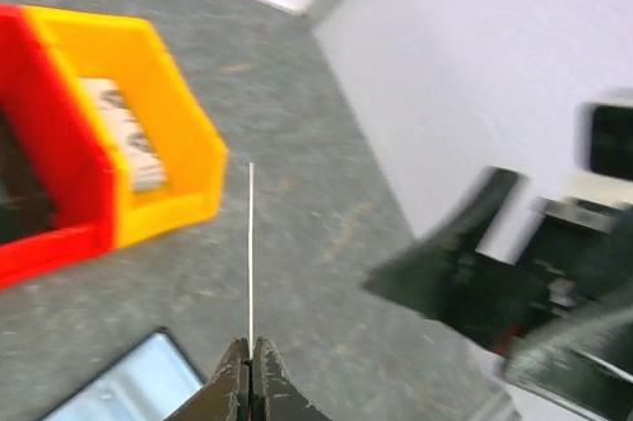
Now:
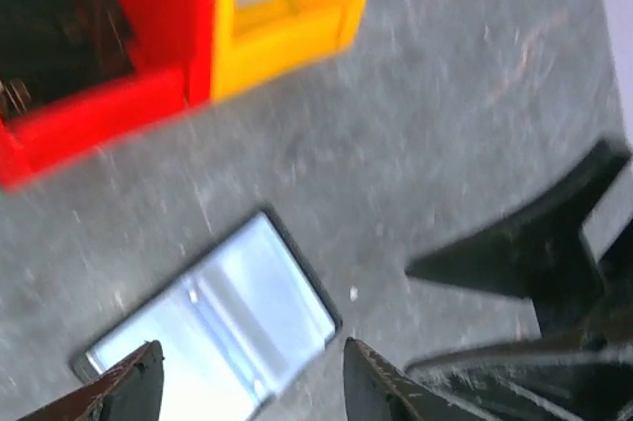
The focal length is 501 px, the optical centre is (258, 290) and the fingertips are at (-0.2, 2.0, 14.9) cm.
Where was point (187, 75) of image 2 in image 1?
[98, 229]
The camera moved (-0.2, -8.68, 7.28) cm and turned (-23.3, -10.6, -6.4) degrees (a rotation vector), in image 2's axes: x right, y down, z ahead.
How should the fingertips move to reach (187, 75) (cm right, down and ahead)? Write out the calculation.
Same point in image 1: (98, 229)
Lens distortion: small
With the camera's turn undone = (98, 229) rotated by (23.3, 10.6, 6.4) degrees = (201, -9)
Disparity in y = -9 - 75 = -84 px
Pixels from centre = -9 - 290 = -299 px
Depth = (focal length * move down - pixels from centre * move ahead) / disparity = (501 * (-8.68) - (-299) * 7.28) / (-84) = (-4348.68 - (-2176.72)) / (-84) = -2171.96 / (-84) = 25.9 cm
Right of the camera = (x - centre x) * depth / focal length = (187 - 258) * 25.9 / 501 = -3.7 cm
Down from the camera = (y - centre y) * depth / focal length = (75 - 290) * 25.9 / 501 = -11.1 cm
From the fingertips = (right, down, depth) - fingertips = (-3.7, -11.1, 25.9) - (-0.2, 2.0, 14.9) = (-3.5, -13.1, 11.0) cm
Between the fingers? no
